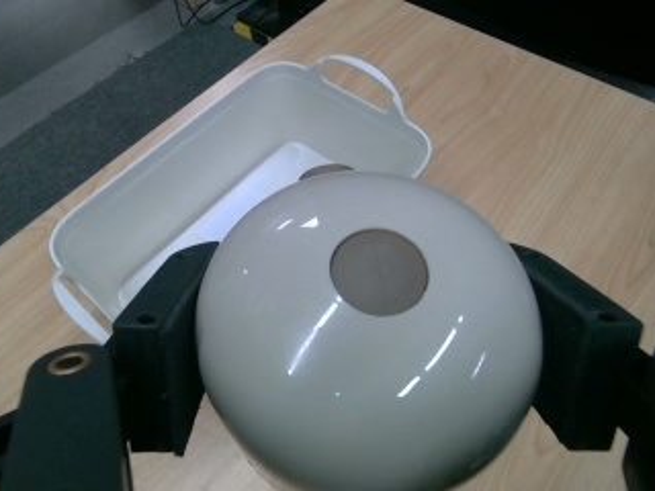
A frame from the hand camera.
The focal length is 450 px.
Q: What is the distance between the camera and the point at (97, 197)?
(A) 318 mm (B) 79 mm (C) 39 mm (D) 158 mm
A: (A)
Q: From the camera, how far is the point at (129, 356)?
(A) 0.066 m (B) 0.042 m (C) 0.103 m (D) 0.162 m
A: (A)
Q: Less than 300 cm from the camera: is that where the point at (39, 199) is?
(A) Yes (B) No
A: (A)
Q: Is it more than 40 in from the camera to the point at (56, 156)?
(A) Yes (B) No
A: (A)
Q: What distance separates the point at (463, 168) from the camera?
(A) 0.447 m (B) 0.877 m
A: (A)
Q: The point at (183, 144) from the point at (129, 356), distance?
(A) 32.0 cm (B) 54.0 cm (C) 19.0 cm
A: (A)
